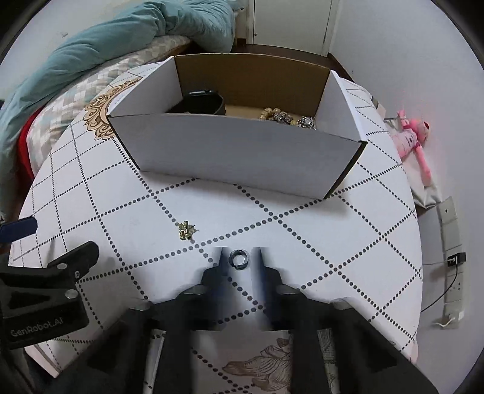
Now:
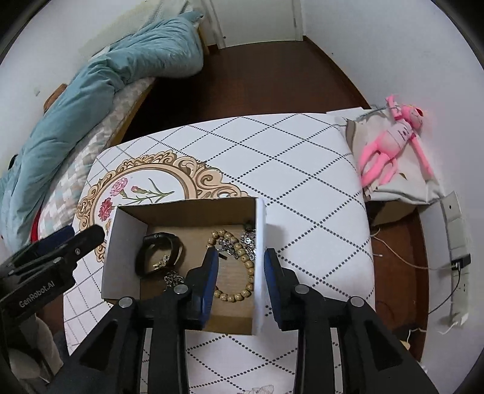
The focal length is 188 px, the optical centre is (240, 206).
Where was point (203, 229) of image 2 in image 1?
[254, 109]
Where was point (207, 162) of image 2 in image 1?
hidden
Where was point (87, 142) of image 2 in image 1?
[118, 61]
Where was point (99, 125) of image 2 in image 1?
[133, 53]
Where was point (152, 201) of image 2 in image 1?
hidden
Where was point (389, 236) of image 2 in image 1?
hidden
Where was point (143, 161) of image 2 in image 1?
hidden
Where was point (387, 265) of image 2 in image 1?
hidden
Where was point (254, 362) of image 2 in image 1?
[314, 269]
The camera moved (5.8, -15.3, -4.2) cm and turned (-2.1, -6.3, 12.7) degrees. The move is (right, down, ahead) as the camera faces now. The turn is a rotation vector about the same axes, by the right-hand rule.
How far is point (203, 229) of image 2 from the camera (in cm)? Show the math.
Match in image 1: (254, 109)
Lens distortion: too large to triangulate
Depth ~ 23.3 cm
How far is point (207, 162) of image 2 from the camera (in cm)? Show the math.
Match in image 1: hidden, so can't triangulate
Depth ~ 27.8 cm
